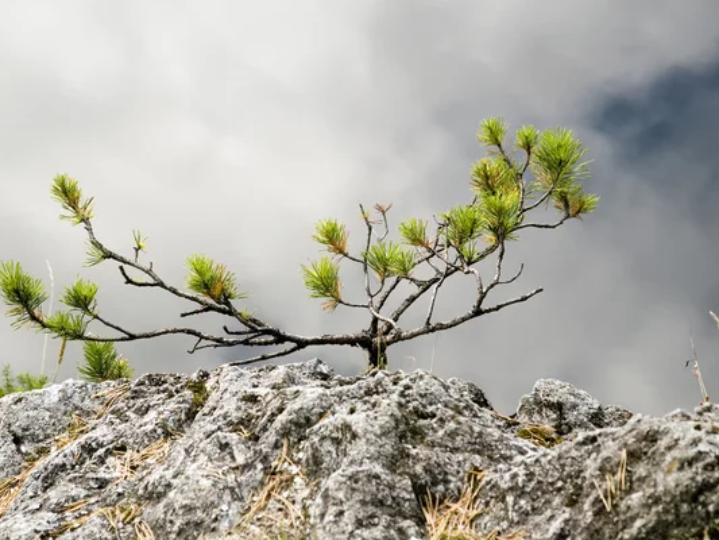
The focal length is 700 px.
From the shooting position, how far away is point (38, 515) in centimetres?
272

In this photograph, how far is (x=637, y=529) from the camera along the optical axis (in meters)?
1.83

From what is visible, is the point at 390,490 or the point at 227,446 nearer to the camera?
the point at 390,490

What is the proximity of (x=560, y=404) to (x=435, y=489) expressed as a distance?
4.15ft

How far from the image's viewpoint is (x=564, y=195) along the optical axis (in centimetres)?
716

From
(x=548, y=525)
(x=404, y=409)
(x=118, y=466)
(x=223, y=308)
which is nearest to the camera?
(x=548, y=525)

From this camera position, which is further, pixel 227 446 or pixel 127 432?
pixel 127 432

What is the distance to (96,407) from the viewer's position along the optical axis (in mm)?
3719

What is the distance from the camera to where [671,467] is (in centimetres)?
188

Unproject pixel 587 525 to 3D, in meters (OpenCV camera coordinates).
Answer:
(0.63, 0.71, 1.93)

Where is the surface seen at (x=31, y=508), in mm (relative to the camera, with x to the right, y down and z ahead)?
(-1303, 947, 2813)

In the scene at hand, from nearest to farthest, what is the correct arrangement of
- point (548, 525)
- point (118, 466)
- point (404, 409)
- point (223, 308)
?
point (548, 525) < point (404, 409) < point (118, 466) < point (223, 308)

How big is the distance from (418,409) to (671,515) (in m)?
0.94

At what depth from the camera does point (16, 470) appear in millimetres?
3487

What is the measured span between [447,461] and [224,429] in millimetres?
924

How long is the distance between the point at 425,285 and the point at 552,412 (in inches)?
131

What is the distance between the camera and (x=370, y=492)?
7.03ft

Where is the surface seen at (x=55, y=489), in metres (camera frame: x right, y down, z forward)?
(-1.23, 0.89, 2.88)

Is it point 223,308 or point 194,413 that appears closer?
point 194,413

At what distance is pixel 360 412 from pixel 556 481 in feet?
2.28

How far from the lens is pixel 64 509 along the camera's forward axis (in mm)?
2760

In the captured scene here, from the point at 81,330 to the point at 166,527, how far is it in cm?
394

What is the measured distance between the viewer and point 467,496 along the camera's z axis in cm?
225
